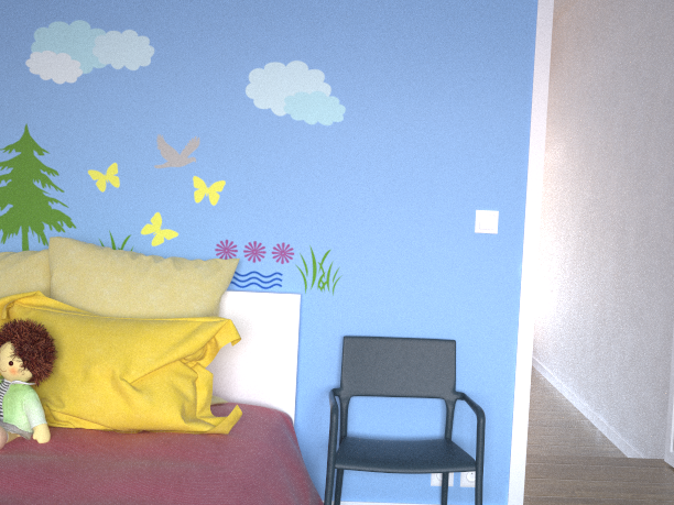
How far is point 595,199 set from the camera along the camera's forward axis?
675 centimetres

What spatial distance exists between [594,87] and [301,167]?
419 cm

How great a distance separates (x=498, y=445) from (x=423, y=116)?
3.90 feet

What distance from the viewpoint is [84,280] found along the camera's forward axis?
3.08m

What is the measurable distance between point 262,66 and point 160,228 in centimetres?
66

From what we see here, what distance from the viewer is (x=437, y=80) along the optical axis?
336 cm

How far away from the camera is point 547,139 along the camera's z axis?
8.66m

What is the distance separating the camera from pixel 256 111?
3383 millimetres

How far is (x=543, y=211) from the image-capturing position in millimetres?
8692

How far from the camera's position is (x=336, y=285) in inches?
134

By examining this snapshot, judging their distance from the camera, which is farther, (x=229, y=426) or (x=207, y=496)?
(x=229, y=426)

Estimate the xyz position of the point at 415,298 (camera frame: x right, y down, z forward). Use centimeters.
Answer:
(28, 16, 340)

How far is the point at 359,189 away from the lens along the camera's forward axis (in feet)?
11.1

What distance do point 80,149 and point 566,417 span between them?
431cm

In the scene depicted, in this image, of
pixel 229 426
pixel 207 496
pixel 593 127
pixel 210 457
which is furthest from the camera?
pixel 593 127

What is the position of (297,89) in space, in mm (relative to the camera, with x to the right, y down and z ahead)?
(-132, -559, 3373)

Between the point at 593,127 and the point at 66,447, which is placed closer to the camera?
the point at 66,447

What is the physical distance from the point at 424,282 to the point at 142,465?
132 cm

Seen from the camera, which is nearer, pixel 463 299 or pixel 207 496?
pixel 207 496

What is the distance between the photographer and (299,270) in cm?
341

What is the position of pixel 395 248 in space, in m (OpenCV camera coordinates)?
(0.21, -0.02, 3.39)

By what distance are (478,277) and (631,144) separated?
115 inches

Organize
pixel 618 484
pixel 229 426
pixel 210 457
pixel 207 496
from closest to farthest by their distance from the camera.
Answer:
1. pixel 207 496
2. pixel 210 457
3. pixel 229 426
4. pixel 618 484
